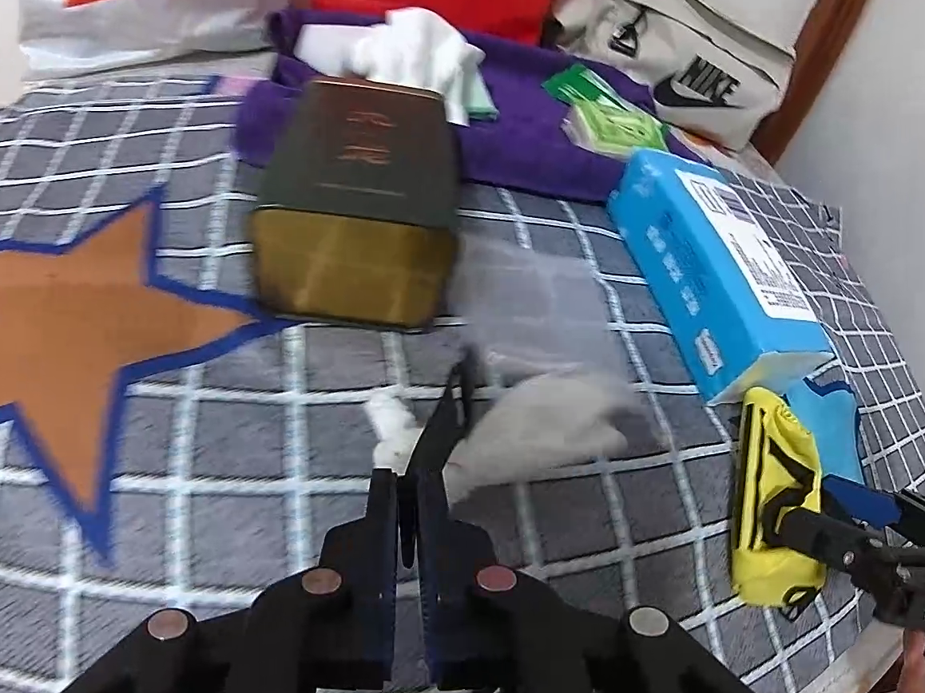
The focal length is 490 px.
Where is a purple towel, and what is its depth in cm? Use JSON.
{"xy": [515, 140], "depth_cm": 27.4}
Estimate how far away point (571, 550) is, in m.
0.175
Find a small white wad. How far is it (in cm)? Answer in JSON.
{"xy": [391, 424], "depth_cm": 19.0}
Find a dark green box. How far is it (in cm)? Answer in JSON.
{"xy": [363, 220], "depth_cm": 16.8}
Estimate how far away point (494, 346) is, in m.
0.224
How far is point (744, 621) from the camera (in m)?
0.165
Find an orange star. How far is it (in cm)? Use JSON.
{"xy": [68, 332], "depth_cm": 18.3}
